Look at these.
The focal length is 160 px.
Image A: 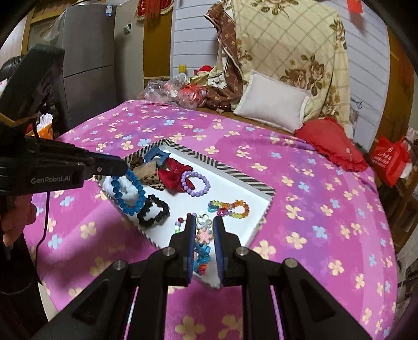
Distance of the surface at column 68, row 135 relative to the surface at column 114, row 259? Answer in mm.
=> Roughly 712 millimetres
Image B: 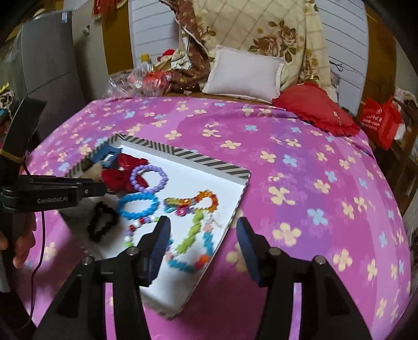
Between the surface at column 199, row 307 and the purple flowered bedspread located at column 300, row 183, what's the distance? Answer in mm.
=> Roughly 267 millimetres
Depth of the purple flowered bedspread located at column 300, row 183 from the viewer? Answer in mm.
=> Roughly 264 millimetres
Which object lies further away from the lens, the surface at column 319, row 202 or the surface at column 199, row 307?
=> The surface at column 319, row 202
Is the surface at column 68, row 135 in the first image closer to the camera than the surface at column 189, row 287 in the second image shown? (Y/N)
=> N
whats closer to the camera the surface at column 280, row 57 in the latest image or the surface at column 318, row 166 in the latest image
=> The surface at column 318, row 166 in the latest image
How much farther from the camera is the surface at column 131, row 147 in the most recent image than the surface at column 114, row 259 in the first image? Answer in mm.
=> 143 millimetres
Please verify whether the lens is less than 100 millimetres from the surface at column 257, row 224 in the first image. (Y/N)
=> N
